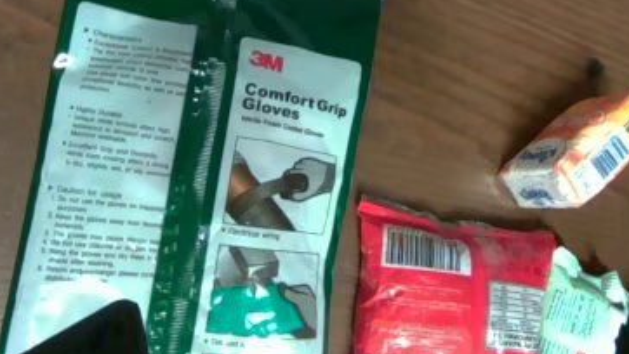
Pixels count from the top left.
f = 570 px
If you measured from the camera, would the spot at (169,18) or the spot at (485,25) be closer?
the spot at (169,18)
Need depth of the spot at (619,311) from the camera.
approximately 294 mm
Which is farther away in this picture, the spot at (581,37) or the spot at (259,82)?
the spot at (581,37)
Along the viewing direction, how far away is the spot at (365,342)?
approximately 264 mm
How far from the camera would you say the spot at (379,37) is?
approximately 292 mm
Checking: how far is the spot at (581,37) from the spot at (485,25)?
approximately 69 mm
